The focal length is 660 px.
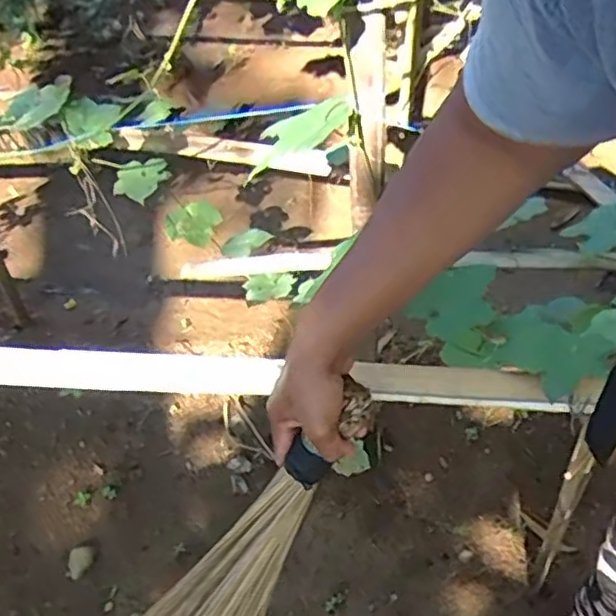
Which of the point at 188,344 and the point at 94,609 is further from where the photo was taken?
the point at 188,344

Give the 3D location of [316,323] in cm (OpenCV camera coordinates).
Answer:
(0.6, 1.3, 51.8)

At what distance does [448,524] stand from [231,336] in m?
0.634

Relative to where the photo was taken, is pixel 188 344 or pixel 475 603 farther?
pixel 188 344

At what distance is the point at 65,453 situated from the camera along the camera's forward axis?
51.72 inches

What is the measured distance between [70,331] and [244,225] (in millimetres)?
562

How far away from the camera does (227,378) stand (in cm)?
78.0

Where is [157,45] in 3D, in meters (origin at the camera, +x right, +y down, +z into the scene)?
(-0.514, -0.887, 2.352)

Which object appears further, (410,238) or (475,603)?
(475,603)

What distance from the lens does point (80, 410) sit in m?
1.387

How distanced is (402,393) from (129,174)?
2.455 feet

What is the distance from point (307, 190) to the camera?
1894 millimetres

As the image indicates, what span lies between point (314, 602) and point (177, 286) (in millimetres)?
872

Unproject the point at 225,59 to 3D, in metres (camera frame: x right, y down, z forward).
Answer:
(-0.273, -0.813, 2.274)

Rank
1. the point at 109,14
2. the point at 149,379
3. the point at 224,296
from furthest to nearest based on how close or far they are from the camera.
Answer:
the point at 109,14, the point at 224,296, the point at 149,379

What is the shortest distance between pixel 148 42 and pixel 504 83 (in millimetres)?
2211

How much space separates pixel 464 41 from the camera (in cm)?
203.9

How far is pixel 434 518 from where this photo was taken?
118.5 cm

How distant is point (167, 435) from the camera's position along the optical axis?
4.545ft

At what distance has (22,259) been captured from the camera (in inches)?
70.52

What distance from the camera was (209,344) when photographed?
4.889 feet

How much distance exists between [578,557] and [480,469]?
0.221 m

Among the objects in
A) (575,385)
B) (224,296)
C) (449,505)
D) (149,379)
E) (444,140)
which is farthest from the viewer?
(224,296)
